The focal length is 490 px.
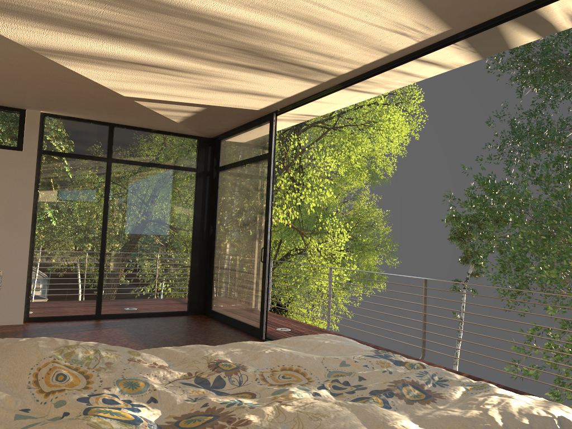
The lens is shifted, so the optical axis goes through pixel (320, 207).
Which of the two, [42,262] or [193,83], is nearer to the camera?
[193,83]

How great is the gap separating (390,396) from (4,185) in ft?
18.3

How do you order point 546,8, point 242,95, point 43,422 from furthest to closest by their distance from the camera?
point 242,95 > point 546,8 > point 43,422

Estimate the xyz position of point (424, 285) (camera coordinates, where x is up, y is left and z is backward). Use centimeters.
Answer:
(-76, -101, -479)

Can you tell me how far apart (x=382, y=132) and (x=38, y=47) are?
9.02 m

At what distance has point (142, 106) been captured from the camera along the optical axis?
15.3 feet

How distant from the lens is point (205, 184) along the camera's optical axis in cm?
696

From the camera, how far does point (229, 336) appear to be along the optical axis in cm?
544

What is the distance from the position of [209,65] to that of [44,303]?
13.3 feet

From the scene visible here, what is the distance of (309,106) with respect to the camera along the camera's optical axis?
5.40 m

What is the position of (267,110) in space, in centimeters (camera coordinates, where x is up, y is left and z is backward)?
(105, 58, -534)

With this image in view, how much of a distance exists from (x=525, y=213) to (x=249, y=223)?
6.82 meters

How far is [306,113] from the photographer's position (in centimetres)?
583

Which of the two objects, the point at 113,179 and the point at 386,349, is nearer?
the point at 386,349

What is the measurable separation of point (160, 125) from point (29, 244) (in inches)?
80.3

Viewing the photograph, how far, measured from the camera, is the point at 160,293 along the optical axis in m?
6.58

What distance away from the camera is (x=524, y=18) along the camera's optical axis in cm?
308

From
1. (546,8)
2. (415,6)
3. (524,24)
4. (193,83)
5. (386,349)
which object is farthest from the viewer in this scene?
(386,349)

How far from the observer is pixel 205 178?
697 cm

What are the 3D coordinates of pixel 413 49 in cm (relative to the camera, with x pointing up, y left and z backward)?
(112, -66, -353)

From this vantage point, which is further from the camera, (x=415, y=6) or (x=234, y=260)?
(x=234, y=260)

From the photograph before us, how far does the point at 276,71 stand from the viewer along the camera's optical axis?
3.80 meters

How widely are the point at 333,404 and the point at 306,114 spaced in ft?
15.6
